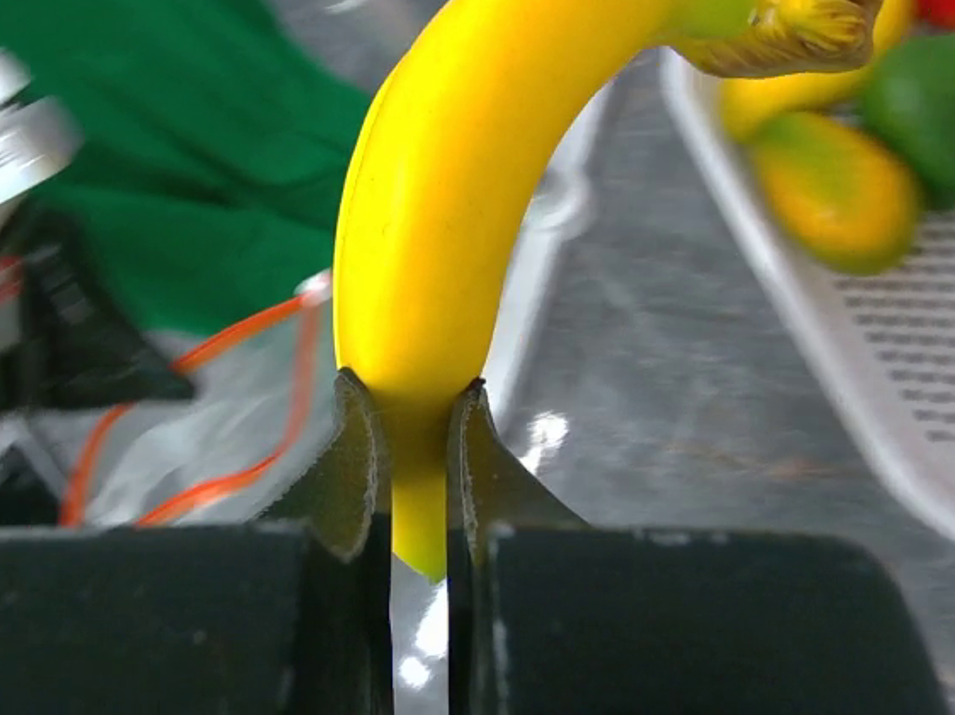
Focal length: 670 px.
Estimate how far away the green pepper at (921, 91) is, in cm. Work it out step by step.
True size ≈ 7.8 cm
Edge pixels: (921, 38), (921, 179)
Apparent size = 179 − 38 = 141 px
Depth = focal length × true size / apparent size = 670 × 7.8 / 141 = 37.1 cm
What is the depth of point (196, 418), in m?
0.63
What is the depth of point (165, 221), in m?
0.53
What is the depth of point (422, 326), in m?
0.12
